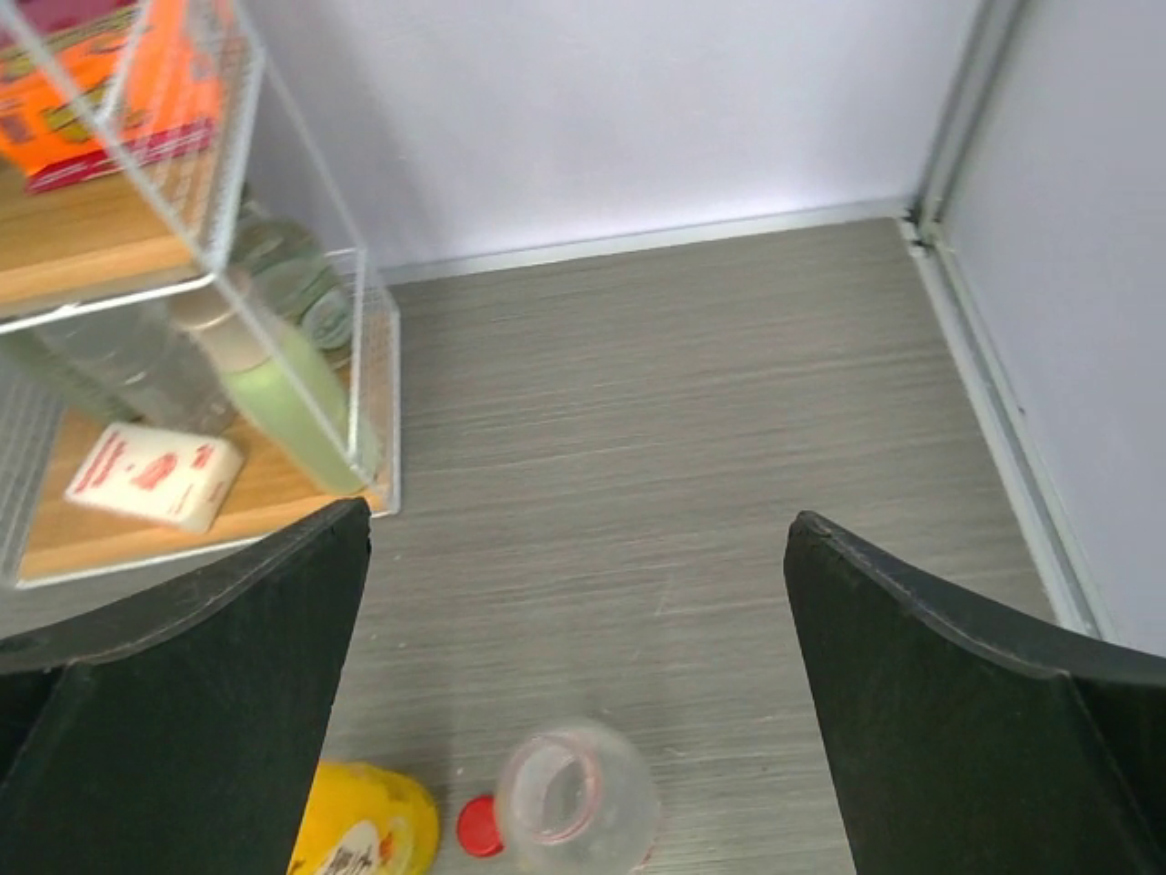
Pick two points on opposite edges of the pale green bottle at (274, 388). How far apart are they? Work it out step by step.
Physical size ≈ 6.1 cm
Edge pixels: (240, 413), (322, 354)
Apparent size = √((322 - 240)² + (413 - 354)²) = 101 px
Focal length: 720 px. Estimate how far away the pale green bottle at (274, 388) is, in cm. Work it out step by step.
Distance = focal length · physical size / apparent size = 720 · 6.1 / 101 = 43.5 cm
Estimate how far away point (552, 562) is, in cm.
49.4
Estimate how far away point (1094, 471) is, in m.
0.46
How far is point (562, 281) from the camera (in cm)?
62.7
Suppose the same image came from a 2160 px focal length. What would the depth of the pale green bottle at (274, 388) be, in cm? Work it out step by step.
Distance = focal length · physical size / apparent size = 2160 · 6.1 / 101 = 130.5 cm
